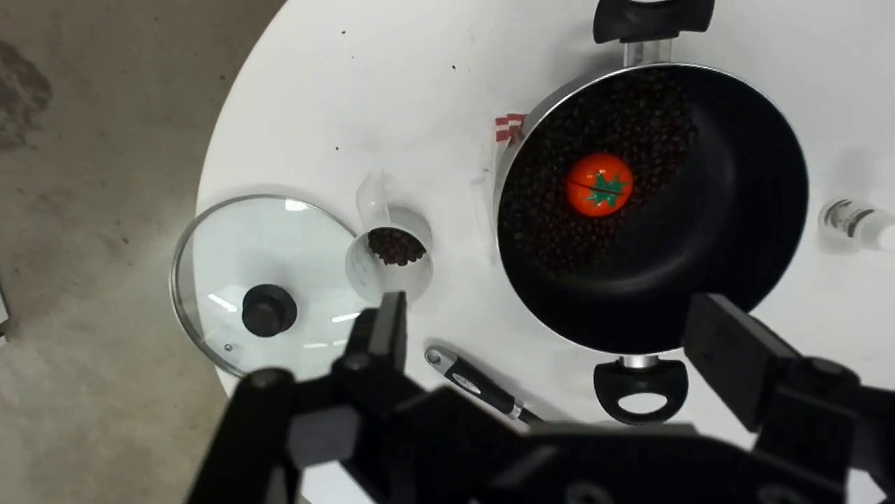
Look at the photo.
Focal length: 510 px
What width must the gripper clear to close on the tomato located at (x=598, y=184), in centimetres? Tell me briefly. The tomato located at (x=598, y=184) measures 6.3 cm across.
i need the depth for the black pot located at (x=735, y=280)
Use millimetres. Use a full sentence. The black pot located at (x=735, y=280) is at a depth of 443 mm.
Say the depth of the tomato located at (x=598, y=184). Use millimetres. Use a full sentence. In this image, the depth of the tomato located at (x=598, y=184) is roughly 495 mm.
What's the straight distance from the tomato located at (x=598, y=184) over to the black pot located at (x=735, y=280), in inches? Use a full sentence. Going straight from the tomato located at (x=598, y=184) to the black pot located at (x=735, y=280) covers 5.7 in.
